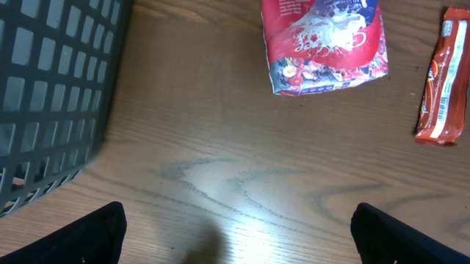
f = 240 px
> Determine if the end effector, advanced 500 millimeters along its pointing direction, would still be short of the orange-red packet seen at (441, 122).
No.
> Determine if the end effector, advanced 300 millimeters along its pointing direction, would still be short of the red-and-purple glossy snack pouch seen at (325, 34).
No.
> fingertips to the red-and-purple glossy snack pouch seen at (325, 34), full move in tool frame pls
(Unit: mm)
Right by 98 millimeters, up by 55 millimeters, forward by 212 millimeters.
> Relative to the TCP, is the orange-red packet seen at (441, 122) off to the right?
Yes.
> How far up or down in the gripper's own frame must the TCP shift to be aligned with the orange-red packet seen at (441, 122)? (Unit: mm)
Down by 52 millimeters.
